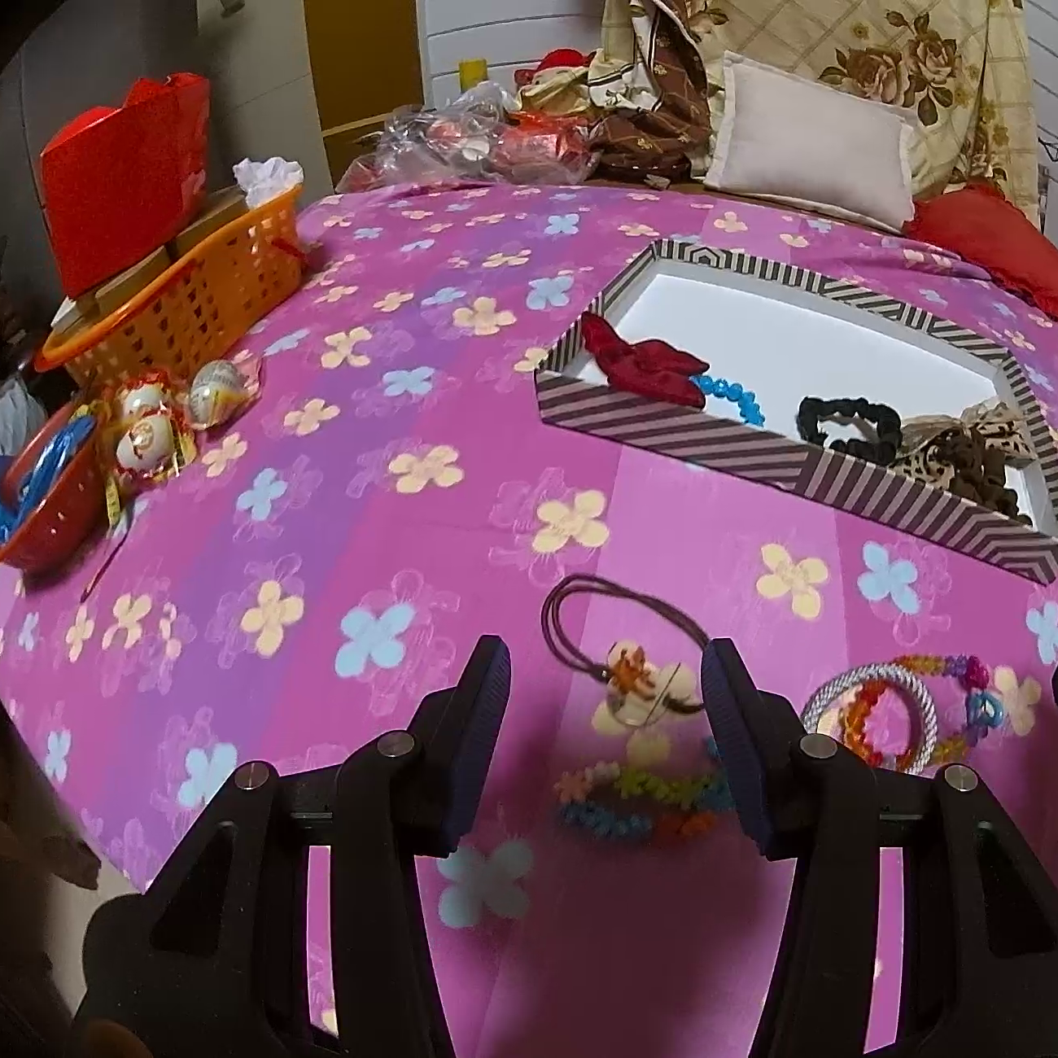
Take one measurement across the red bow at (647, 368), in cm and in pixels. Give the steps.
Physical size ≈ 6.1 cm
Edge pixels: (583, 342), (699, 389)
Size in pixels = √((699 - 583)² + (389 - 342)²) = 125 px
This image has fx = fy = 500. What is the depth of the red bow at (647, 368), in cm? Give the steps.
Distance = focal length · physical size / size in pixels = 500 · 6.1 / 125 = 24.4 cm
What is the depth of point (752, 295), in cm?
37.9
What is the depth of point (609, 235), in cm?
47.2
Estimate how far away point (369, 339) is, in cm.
33.1
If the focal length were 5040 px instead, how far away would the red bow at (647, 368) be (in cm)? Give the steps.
Distance = focal length · physical size / size in pixels = 5040 · 6.1 / 125 = 246.0 cm
